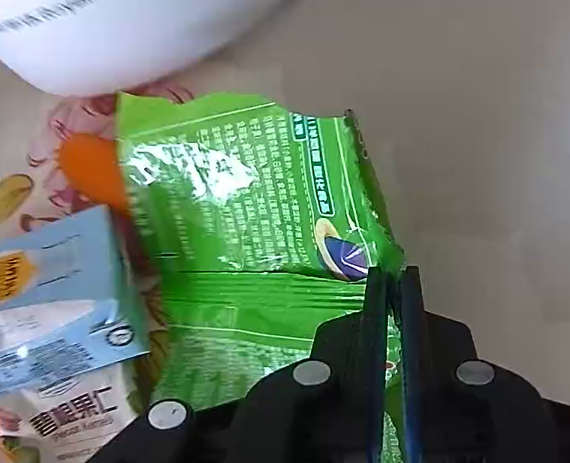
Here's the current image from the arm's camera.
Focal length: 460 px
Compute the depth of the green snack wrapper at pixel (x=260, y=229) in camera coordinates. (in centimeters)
16.1
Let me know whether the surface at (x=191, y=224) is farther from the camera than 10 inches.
Nope.
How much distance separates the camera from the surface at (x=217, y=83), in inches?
8.3
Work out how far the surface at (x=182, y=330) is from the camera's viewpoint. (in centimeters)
17.6
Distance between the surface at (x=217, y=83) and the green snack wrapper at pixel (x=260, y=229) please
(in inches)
3.4
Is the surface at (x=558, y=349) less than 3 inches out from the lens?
Nope.
